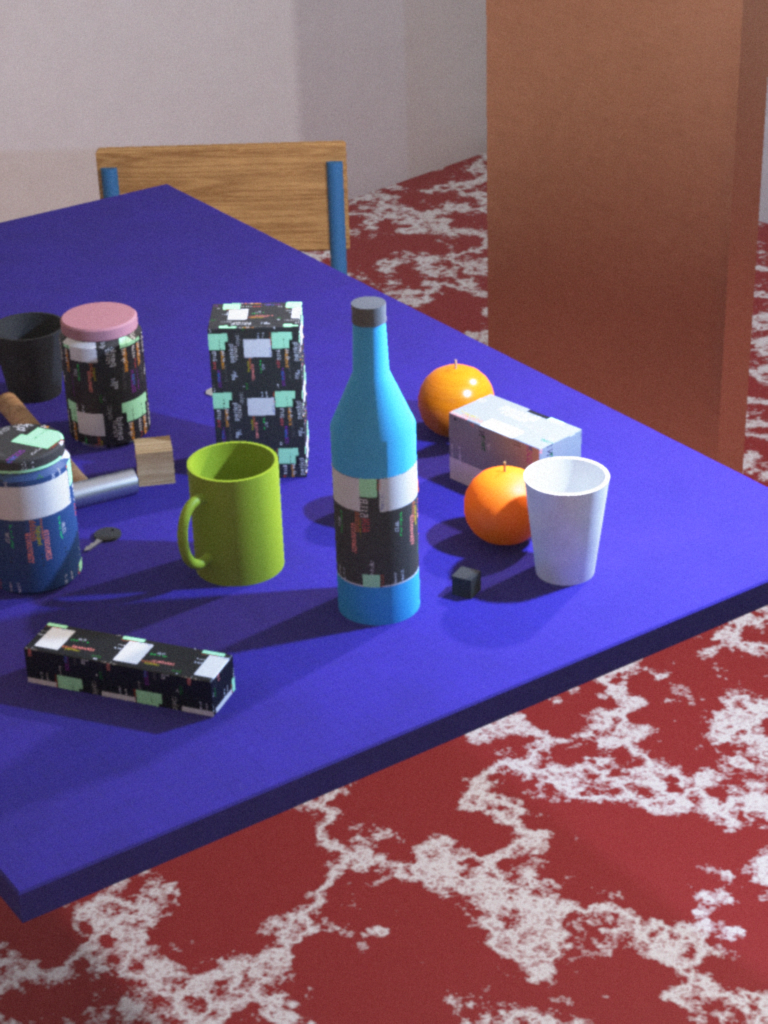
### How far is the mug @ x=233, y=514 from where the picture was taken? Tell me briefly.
The camera is 5.9 feet from the mug @ x=233, y=514.

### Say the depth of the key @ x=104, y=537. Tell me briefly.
The camera is 6.4 feet from the key @ x=104, y=537.

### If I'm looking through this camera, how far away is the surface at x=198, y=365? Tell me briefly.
7.6 feet from the camera.

